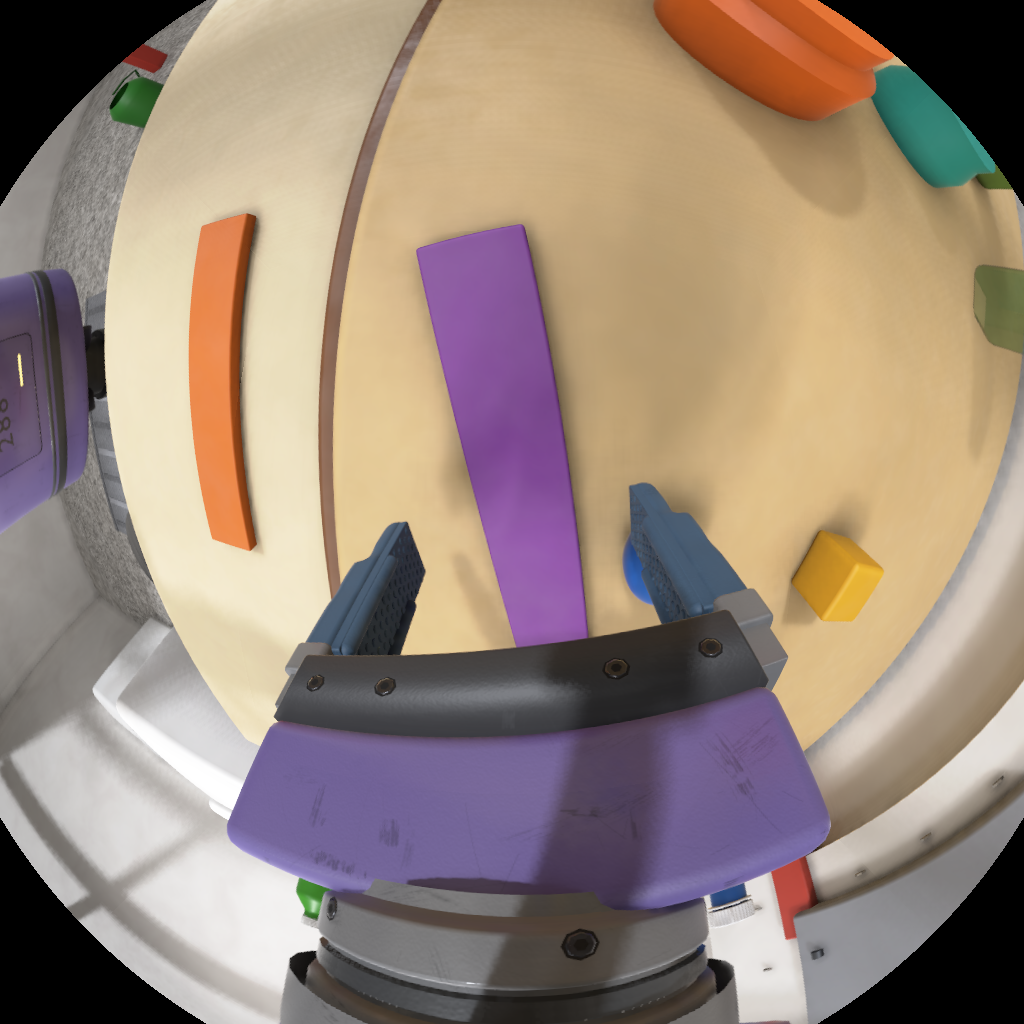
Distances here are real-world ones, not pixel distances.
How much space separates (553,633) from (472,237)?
0.750ft

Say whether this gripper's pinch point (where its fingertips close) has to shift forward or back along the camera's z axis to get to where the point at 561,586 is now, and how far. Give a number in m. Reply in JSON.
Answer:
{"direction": "forward", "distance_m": 0.054}

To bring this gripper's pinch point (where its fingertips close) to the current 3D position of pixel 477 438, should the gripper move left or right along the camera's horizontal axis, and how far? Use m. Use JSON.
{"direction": "left", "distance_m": 0.020}

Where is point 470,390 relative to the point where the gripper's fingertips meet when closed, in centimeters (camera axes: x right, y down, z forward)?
(-2.3, -6.4, 0.5)

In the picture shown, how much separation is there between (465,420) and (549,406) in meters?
0.040

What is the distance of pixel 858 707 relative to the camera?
0.360 m

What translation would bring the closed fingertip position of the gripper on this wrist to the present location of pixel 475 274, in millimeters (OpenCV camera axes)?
(-20, -112, -20)

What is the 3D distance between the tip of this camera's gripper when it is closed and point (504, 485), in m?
0.035

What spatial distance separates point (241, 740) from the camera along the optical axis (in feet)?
1.841

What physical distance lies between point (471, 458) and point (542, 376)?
0.171ft

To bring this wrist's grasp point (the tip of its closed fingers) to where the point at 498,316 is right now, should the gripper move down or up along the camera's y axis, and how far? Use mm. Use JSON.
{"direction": "up", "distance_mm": 94}

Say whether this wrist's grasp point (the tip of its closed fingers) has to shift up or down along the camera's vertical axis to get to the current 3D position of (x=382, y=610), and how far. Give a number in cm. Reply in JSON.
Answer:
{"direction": "down", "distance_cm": 2.5}

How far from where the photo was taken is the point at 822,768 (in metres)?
0.376

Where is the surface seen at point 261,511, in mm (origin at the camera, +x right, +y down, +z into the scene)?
(-201, 0, 240)

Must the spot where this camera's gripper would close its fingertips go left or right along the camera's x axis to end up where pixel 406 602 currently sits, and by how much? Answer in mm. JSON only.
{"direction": "left", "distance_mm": 46}

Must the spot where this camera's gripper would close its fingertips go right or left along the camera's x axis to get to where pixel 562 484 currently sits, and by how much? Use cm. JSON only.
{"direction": "right", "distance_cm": 2.2}

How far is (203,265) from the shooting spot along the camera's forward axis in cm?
13.9

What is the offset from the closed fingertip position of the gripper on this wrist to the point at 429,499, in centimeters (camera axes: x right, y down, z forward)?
(-5.0, -1.5, 4.4)

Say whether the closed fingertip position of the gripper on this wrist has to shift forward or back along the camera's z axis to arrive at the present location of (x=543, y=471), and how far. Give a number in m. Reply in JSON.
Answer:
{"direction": "forward", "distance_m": 0.022}

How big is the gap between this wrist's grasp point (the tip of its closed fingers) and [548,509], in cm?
3.6
